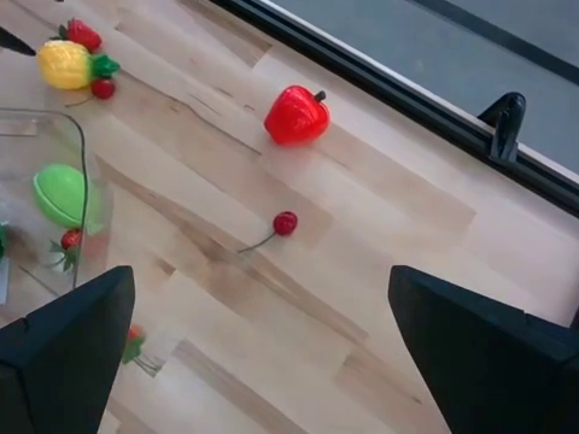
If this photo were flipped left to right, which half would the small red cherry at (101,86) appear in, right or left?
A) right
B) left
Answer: A)
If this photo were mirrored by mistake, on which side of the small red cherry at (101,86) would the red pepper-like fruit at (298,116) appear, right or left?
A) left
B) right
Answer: A)
